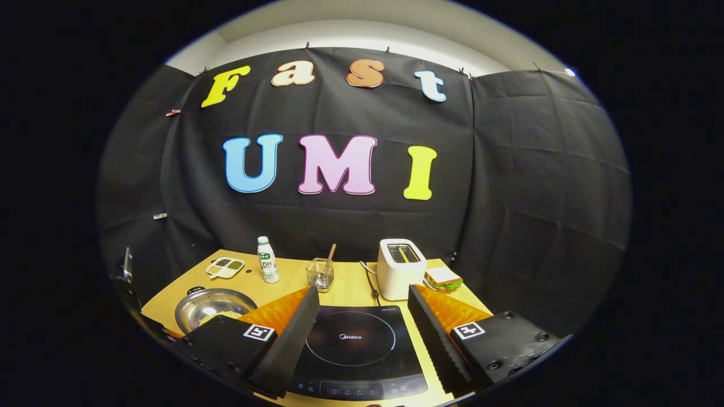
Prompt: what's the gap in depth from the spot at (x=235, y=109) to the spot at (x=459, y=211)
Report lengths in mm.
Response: 389mm

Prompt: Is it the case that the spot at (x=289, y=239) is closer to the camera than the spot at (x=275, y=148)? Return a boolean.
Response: false

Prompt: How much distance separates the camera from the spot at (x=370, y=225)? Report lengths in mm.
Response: 930mm

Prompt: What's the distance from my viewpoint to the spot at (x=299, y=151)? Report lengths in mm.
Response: 790mm

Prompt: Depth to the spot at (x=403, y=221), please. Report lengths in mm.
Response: 956mm

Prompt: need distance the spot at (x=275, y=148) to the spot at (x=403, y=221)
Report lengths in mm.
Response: 782mm

